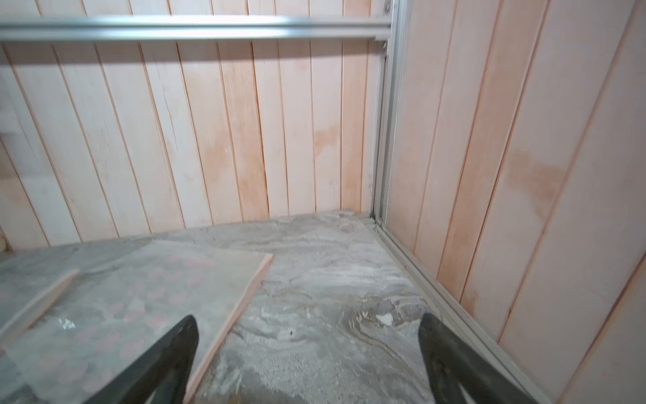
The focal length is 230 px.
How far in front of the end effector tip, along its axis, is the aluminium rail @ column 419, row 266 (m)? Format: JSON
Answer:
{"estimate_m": 0.270}
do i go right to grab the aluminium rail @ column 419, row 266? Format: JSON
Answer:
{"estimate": true}
